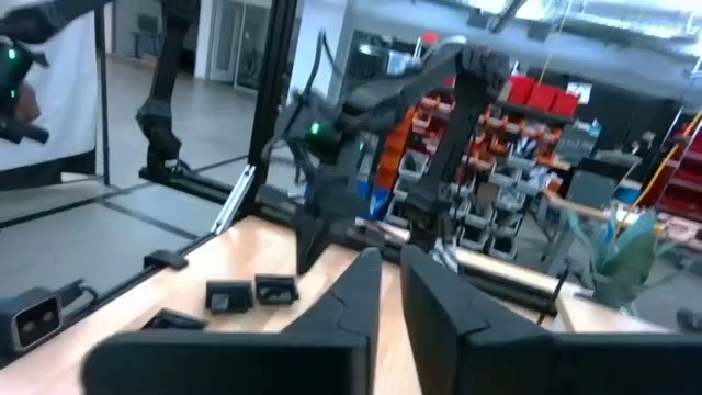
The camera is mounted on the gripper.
The surface at (66, 169) appears at a camera distance of 2.32 metres.
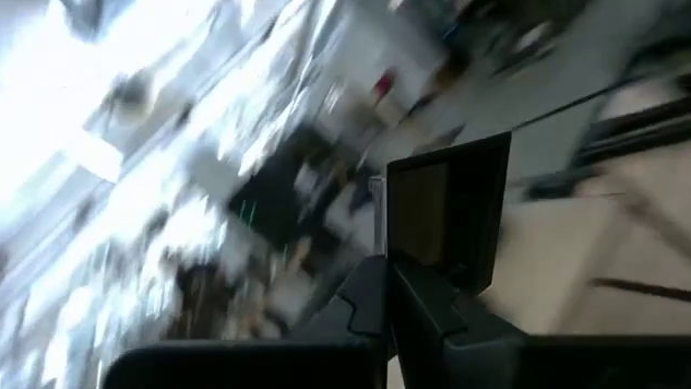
The surface at (280, 186) appears at a camera distance of 3.29 metres.
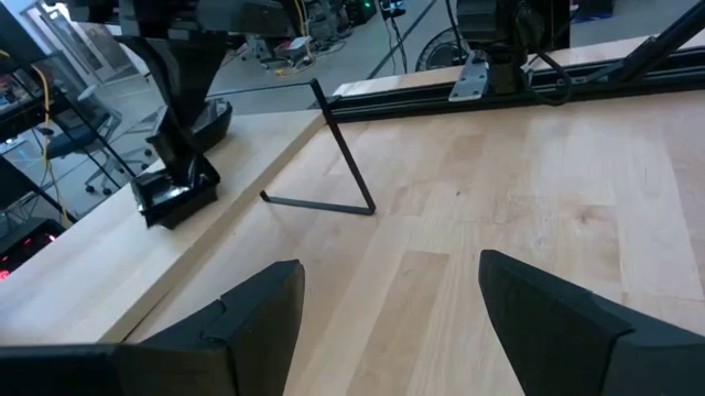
The surface at (518, 263) appears at a camera distance of 0.09 metres.
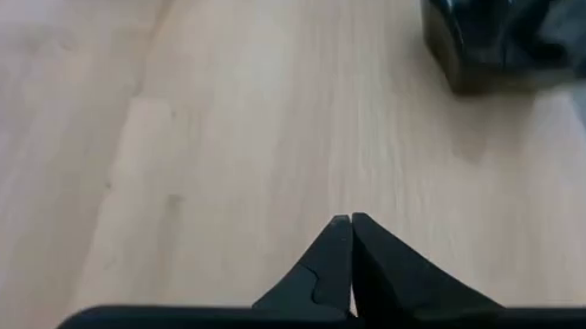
The surface at (30, 109) appears at a camera distance of 0.33 metres.
